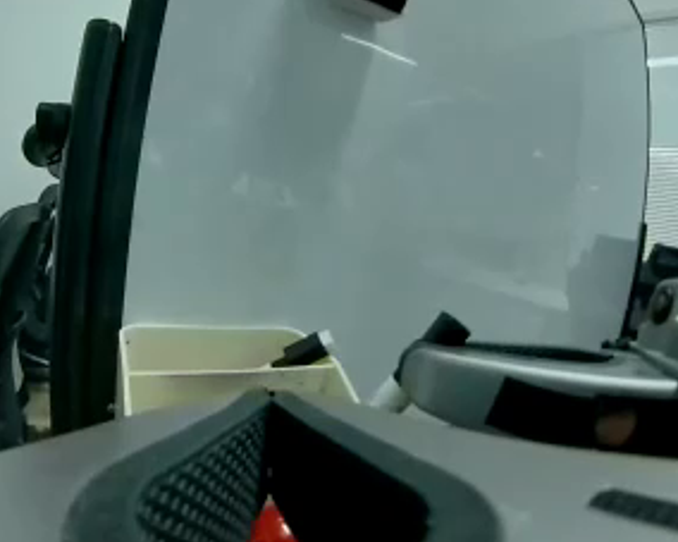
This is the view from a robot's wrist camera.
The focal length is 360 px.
Farther one, the surface at [426, 51] or the surface at [266, 218]?
It's the surface at [426, 51].
the camera and the surface at [514, 168] more than 0.3 meters apart?
yes
the depth at the surface at [306, 63]? Measure in m.
Roughly 0.213 meters.
Which is farther out, the surface at [177, 411] or the surface at [492, 309]?
That would be the surface at [492, 309].
Could you estimate how far the surface at [404, 122] is from the camera? Measure in m.
Roughly 0.273 meters from the viewpoint.
